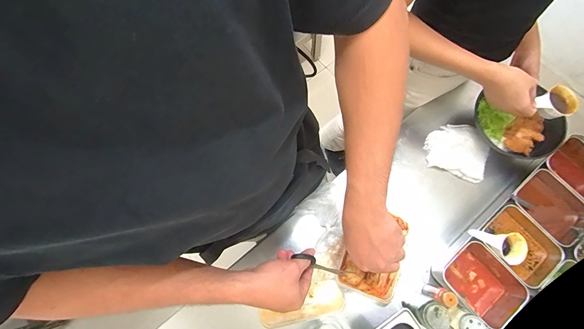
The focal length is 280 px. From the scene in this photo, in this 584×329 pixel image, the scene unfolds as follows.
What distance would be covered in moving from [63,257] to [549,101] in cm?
73.4

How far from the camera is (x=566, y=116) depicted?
1.691 ft

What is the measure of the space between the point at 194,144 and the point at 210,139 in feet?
0.050

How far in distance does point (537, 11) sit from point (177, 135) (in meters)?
0.596

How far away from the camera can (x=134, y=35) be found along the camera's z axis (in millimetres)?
149

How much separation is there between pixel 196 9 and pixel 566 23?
6.447ft

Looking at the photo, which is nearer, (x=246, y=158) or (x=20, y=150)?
(x=20, y=150)

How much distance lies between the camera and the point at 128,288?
1.046 feet

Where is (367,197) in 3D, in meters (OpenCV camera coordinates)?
(0.093, 0.040, 0.340)

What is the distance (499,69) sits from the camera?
0.467 meters

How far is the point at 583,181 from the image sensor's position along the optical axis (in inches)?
22.90

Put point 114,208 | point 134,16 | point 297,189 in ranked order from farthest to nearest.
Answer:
point 297,189 > point 114,208 > point 134,16

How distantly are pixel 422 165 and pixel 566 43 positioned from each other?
150.7cm

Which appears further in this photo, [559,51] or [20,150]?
[559,51]

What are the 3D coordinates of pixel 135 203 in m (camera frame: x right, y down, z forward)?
(-0.126, 0.031, 0.223)

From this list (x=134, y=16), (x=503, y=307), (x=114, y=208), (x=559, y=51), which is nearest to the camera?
(x=134, y=16)

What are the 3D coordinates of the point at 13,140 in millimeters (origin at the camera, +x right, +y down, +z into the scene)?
(-154, -13, 153)

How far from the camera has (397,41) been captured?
0.275 metres

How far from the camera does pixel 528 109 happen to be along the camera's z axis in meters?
0.487

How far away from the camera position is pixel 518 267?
1.717 feet

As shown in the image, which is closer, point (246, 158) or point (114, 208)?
point (114, 208)

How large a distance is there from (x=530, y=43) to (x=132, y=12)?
766 millimetres

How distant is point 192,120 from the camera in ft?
0.732
